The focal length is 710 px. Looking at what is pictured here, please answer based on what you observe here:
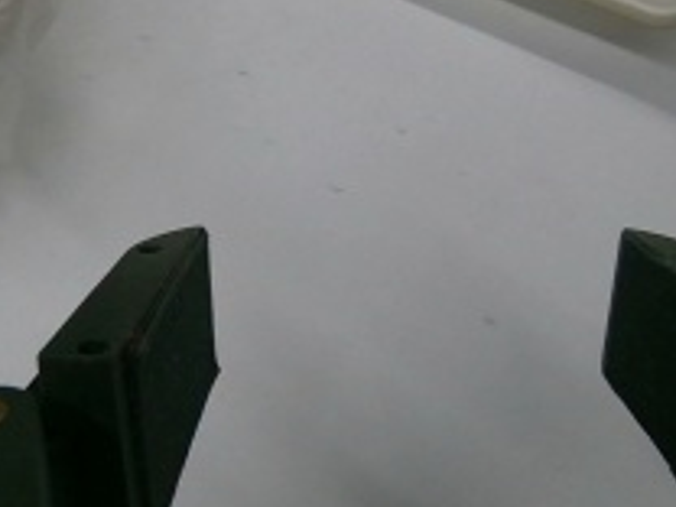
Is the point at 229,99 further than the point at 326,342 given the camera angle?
Yes

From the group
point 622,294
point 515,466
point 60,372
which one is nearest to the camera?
point 60,372

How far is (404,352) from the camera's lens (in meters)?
0.163

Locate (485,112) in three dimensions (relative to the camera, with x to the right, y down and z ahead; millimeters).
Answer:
(42, -40, 200)

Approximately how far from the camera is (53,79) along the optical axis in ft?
0.704

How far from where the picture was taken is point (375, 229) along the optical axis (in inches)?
7.13

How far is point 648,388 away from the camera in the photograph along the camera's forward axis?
93 millimetres

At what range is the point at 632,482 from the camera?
145mm

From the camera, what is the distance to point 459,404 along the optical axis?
6.13 inches

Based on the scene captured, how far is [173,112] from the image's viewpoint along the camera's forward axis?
0.205 metres

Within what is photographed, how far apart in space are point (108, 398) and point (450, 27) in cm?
18.1

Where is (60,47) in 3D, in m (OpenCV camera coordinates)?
(-0.087, -0.065, 0.222)

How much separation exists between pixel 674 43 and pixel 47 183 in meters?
0.188

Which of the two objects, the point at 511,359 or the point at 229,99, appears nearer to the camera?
the point at 511,359

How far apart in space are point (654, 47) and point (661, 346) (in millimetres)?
153

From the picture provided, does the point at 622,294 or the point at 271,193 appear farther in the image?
the point at 271,193

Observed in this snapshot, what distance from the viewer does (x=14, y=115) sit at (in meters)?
0.204

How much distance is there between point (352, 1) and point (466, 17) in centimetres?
3.7

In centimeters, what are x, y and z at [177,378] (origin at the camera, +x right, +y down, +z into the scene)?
(-2.0, 1.5, 8.6)

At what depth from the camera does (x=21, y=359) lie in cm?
16.6

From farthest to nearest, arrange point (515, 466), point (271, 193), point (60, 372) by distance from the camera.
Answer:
point (271, 193) > point (515, 466) > point (60, 372)

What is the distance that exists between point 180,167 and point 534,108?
101mm

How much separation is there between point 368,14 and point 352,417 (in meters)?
0.132
